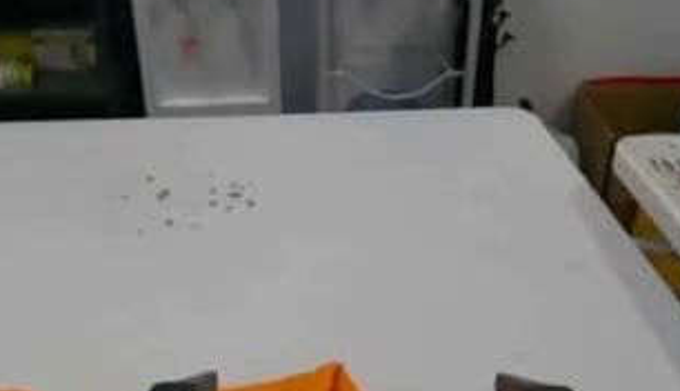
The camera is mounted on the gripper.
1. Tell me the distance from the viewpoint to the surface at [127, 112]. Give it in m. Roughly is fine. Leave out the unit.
1.74
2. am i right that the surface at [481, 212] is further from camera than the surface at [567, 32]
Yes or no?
no
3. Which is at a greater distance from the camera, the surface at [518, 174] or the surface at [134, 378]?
surface at [518, 174]
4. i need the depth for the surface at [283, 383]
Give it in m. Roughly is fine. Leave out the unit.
0.38
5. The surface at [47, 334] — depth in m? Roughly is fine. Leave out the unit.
0.42
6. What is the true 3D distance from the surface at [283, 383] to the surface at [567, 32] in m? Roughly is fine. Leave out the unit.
1.83
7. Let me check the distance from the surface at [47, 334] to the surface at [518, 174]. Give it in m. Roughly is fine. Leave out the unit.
0.38
